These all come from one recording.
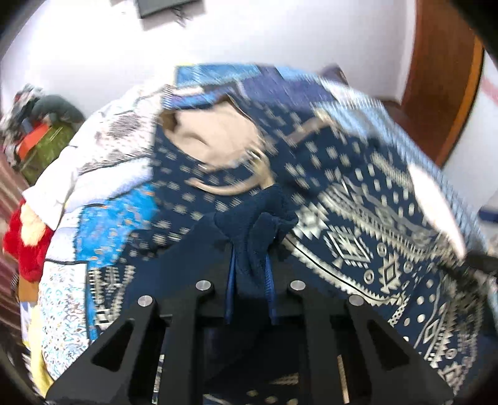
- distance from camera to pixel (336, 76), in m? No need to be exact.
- ~1.10 m
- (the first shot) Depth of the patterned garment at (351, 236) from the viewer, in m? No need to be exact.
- ~0.16 m
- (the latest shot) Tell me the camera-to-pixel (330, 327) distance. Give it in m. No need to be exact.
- ~0.05 m
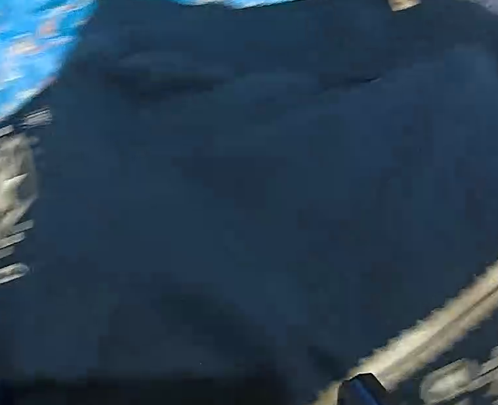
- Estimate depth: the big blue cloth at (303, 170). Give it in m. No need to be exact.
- ~0.14 m
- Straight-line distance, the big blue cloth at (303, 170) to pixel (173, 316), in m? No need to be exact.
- ~0.07 m
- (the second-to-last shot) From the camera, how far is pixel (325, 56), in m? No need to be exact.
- ~1.09 m
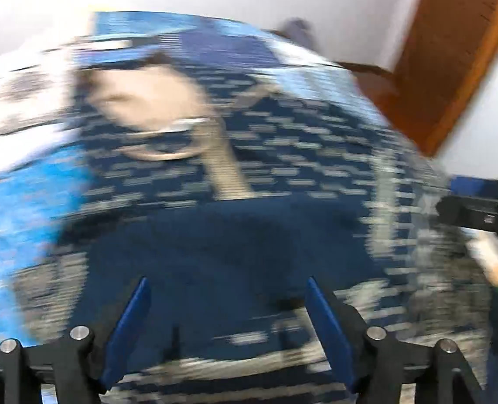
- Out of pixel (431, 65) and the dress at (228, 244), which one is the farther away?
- pixel (431, 65)
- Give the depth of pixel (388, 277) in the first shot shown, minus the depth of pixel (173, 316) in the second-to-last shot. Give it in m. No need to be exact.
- 0.03 m
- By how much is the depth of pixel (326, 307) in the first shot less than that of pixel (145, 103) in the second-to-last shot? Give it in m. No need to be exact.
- 0.08 m
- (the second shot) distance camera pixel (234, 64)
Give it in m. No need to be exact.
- ~0.16 m
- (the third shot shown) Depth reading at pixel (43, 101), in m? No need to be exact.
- ~0.35 m
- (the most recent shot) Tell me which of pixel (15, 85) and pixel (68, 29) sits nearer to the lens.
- pixel (15, 85)
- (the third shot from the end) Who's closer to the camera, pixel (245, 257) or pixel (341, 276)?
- pixel (245, 257)
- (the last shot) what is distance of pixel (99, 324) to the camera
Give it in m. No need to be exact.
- ~0.07 m
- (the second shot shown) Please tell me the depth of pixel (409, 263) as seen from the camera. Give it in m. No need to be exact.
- ~0.13 m
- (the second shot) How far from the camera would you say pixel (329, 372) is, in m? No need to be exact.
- ~0.11 m
